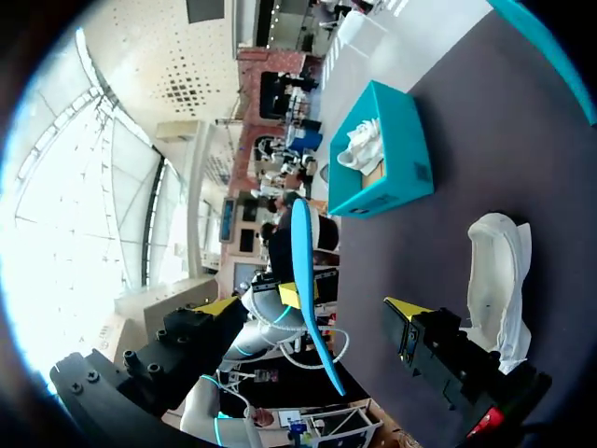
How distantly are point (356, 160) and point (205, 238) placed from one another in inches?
309.50

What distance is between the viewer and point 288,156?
4.939 metres

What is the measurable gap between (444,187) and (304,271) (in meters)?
0.360

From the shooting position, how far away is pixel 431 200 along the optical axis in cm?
38.9

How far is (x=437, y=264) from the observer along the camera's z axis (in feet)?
1.169

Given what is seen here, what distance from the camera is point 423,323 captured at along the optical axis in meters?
0.065

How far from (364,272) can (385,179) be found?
0.417 meters

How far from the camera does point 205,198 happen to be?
22.448 ft

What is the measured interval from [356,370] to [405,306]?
29.03 inches

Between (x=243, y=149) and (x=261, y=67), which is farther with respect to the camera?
(x=243, y=149)

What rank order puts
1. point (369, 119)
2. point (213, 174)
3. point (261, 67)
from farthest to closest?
point (213, 174) > point (261, 67) > point (369, 119)

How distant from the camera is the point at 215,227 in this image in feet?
23.140

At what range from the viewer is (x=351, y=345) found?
2.277 feet

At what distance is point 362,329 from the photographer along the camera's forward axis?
0.632 metres

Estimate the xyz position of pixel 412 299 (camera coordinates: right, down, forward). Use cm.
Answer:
(24.7, 17.2, 41.9)

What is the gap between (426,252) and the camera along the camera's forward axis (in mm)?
396

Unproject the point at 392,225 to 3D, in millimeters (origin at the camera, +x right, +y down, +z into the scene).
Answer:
(233, -12, 543)

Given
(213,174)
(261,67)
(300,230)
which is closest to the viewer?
(300,230)

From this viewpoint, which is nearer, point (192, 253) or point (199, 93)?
point (199, 93)

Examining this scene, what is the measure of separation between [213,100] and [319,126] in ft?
13.568

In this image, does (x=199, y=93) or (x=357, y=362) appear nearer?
(x=357, y=362)

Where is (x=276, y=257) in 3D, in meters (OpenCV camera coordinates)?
(-0.058, 0.045, 0.314)

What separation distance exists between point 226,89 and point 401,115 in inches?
275.79
